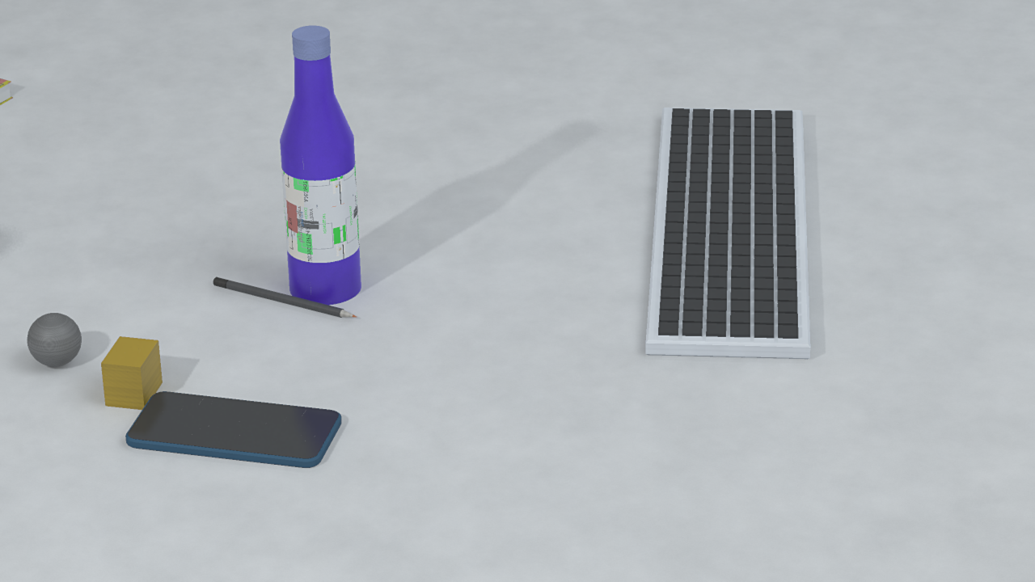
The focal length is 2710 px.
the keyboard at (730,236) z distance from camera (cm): 230
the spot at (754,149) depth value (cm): 244
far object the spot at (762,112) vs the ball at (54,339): spot at (762,112)
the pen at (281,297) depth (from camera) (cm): 223
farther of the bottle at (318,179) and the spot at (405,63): spot at (405,63)
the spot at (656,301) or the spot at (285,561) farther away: spot at (656,301)
